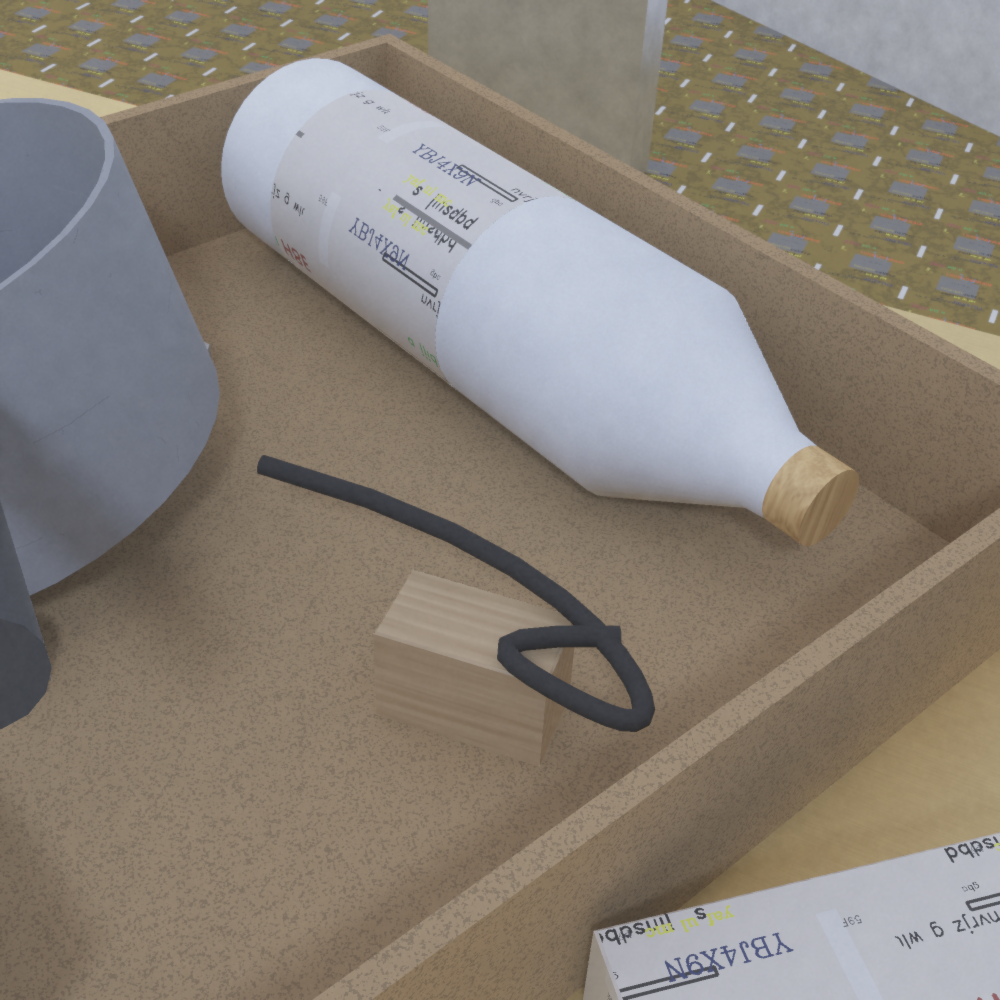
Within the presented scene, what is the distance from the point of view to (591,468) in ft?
1.520

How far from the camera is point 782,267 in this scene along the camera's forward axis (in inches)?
19.57

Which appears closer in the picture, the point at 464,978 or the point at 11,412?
the point at 464,978

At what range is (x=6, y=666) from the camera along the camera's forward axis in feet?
0.725

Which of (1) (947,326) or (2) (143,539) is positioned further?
(1) (947,326)

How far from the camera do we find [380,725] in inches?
16.40

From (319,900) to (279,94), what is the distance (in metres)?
0.350

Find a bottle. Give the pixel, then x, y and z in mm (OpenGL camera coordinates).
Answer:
[525, 301], at (9, 71, -466)

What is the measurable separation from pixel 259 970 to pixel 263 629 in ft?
0.409

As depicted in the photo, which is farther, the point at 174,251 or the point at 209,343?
the point at 174,251

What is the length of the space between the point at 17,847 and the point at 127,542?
0.420 feet

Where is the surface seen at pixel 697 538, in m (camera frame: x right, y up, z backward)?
(0.073, -0.014, -0.487)

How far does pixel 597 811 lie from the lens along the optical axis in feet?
1.015

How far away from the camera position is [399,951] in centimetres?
28.1

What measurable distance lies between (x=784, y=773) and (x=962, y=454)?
0.158m

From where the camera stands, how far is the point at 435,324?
49.6 cm

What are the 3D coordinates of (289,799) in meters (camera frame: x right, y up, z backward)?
(-0.063, -0.090, -0.395)

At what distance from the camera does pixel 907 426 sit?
1.580 feet
